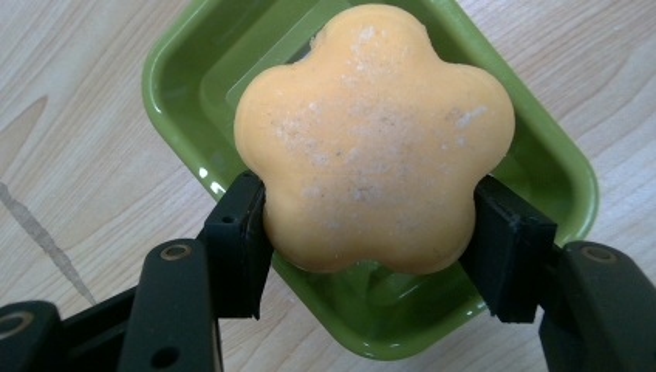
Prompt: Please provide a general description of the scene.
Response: Two black gripper jaws are positioned on either side of a pale orange, flower-shaped object that resembles a bar of soap and has whitish specks on its surface. Beneath it is a glossy green rectangular dish with rounded corners. The dish rests on a light surface with a wood-grain pattern.

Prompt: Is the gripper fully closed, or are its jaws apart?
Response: Its jaws are apart, around an object.

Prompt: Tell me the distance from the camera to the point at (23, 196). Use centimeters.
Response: 16.4 cm

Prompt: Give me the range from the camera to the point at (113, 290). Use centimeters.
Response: 16.3 cm

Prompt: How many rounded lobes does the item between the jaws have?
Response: Five lobes.

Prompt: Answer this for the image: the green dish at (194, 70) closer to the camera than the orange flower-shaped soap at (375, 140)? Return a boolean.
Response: false

